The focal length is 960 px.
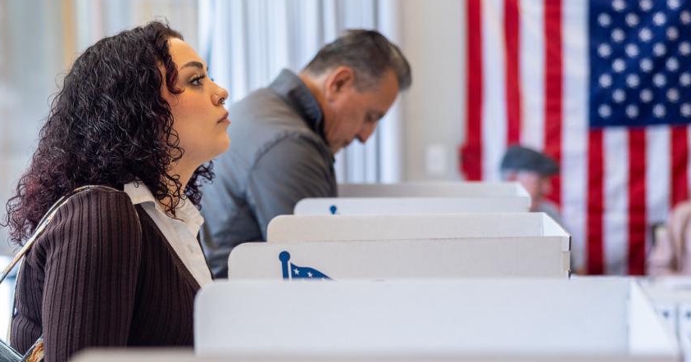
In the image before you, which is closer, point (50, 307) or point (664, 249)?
point (50, 307)

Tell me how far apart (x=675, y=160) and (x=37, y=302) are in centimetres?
348

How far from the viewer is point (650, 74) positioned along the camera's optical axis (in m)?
4.11

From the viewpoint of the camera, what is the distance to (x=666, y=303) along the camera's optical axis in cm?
331

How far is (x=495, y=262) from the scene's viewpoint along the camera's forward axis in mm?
1242

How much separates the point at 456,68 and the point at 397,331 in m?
3.47

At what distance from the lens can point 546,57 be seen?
13.6 feet

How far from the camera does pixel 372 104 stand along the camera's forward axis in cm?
232

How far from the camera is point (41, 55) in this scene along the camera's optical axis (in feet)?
12.5

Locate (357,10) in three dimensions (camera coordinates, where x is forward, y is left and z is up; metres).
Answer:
(3.87, -0.05, 0.69)

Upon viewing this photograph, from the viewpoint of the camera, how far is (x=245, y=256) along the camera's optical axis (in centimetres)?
121

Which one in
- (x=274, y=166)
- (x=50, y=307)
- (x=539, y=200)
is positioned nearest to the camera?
(x=50, y=307)

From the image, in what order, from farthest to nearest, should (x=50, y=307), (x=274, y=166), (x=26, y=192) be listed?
(x=274, y=166) > (x=26, y=192) > (x=50, y=307)

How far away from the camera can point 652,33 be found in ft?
13.4

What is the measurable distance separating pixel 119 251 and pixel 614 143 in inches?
133

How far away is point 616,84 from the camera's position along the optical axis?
13.5 feet

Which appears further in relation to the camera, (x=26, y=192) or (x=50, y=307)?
(x=26, y=192)

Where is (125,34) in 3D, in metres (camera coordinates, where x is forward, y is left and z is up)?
(1.31, 0.30, 0.20)

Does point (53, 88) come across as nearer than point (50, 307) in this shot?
No

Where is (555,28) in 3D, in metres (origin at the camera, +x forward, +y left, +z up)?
(4.12, -0.89, 0.65)

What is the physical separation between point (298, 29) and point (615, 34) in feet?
4.42

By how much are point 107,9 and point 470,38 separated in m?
1.53

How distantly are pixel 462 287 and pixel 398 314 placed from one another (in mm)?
59
